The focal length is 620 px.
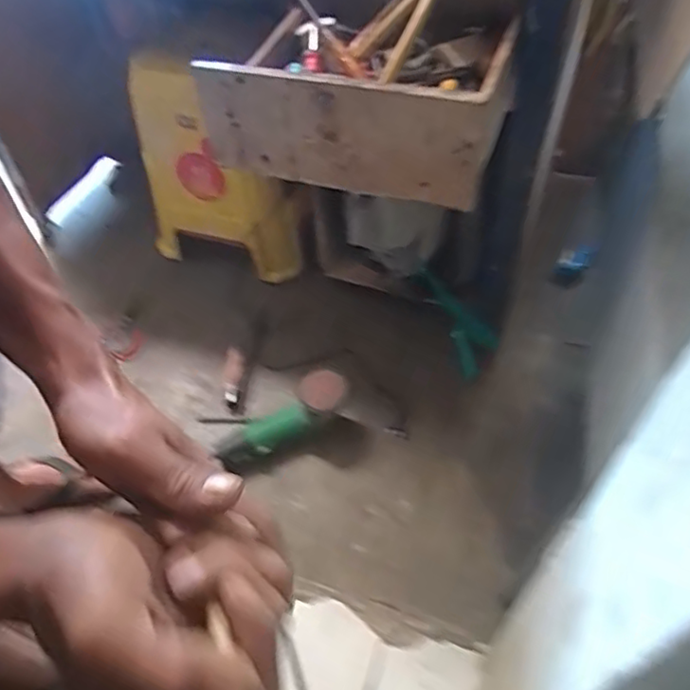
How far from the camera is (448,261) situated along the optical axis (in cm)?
117.7

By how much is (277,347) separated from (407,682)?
68.7 centimetres

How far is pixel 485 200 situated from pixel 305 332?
0.491 m

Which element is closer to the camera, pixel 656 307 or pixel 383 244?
pixel 656 307

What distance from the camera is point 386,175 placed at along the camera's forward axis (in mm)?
746

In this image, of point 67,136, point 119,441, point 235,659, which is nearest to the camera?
point 235,659

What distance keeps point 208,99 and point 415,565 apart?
31.20 inches

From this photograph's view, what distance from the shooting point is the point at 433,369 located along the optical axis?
125.4 centimetres

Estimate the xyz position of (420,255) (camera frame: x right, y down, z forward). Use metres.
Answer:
(0.144, -0.172, 1.186)

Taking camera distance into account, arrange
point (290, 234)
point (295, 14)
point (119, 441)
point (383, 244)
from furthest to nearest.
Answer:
point (290, 234), point (383, 244), point (295, 14), point (119, 441)

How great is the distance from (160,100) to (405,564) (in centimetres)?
95.8

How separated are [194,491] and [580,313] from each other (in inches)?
43.57

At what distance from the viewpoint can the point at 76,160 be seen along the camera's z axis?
1.631 metres

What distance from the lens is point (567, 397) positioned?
3.904 ft

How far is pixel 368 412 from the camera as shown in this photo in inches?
47.24

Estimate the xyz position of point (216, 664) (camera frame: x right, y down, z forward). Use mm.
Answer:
(-45, 111, 222)

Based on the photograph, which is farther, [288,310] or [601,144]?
[601,144]

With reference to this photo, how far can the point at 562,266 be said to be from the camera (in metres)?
1.397

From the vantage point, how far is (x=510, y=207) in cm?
103.2

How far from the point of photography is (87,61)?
147.0 centimetres

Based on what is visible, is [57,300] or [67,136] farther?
[67,136]

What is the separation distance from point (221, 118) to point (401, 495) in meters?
0.702

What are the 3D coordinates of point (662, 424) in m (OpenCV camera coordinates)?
(0.189, 0.047, 0.376)
